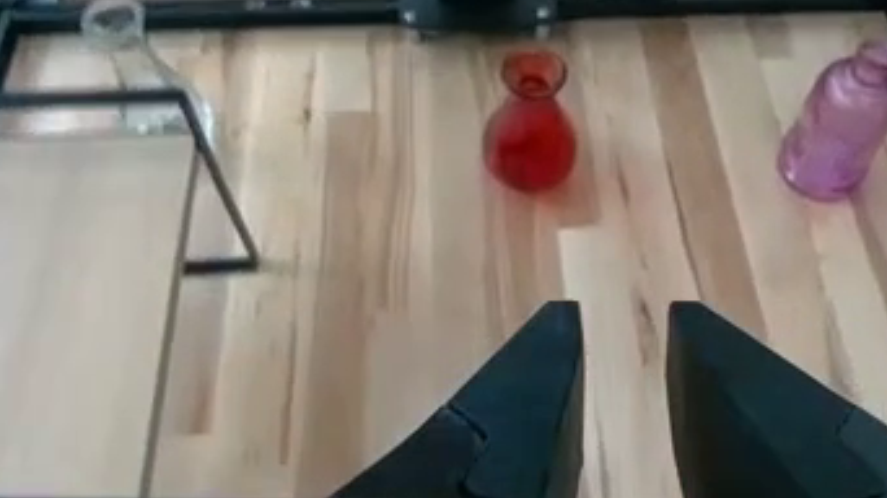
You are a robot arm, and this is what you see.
(1) If a vertical crop line were drawn between the pink vase at pixel [854, 99] and the red vase at pixel [527, 133], which side, left or right, should you keep to retain the red vase at pixel [527, 133]?
Solution: left
(2) Scanning the image from left to right, is the red vase at pixel [527, 133] passed before the pink vase at pixel [854, 99]?
Solution: yes
